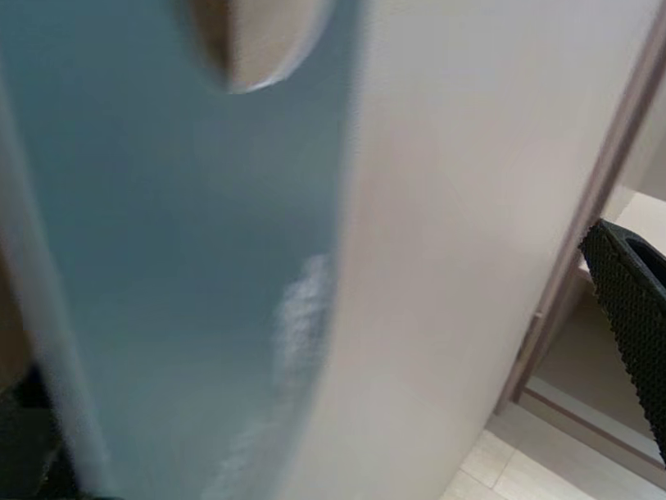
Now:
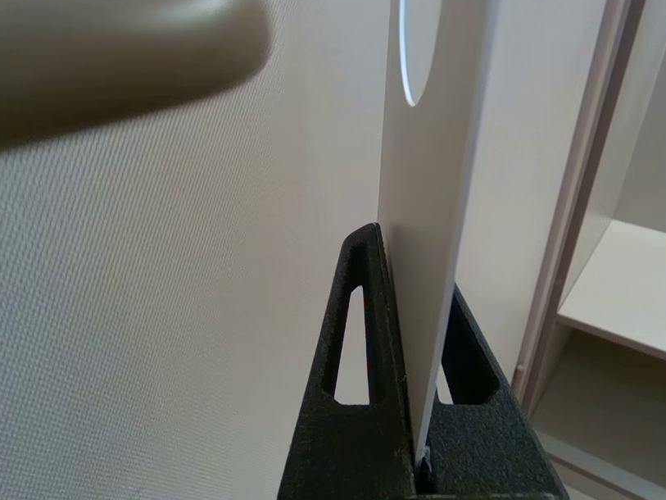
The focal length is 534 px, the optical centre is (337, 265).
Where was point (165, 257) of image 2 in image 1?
[371, 95]
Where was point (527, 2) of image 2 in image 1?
out of view
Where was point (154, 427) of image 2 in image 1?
[330, 241]
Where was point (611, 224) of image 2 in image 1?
[635, 195]
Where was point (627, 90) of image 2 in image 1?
out of view
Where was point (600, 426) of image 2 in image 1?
[601, 383]
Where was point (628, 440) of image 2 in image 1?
[625, 397]
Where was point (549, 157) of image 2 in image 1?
[599, 112]
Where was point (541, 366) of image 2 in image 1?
[555, 319]
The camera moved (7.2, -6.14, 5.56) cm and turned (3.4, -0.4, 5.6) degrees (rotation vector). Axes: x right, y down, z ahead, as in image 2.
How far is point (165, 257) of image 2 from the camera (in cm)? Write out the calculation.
Match in image 1: (371, 95)
Lens distortion: small
Corrected for the turn = (371, 95) rotated by (-3.4, 0.4, -5.6) degrees = (359, 127)
Parallax in x = 359 − 165 = 194 px
Pixels from centre = 359 − 337 = 22 px
Depth = (focal length × move right − pixels from centre × move ahead) / parallax = (534 × 7.2 − 22 × 5.56) / 194 = (3844.8 − 122.32) / 194 = 3722.48 / 194 = 19.2 cm
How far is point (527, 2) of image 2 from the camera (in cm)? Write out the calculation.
Match in image 1: out of view, so can't triangulate
Depth ≈ 42.5 cm
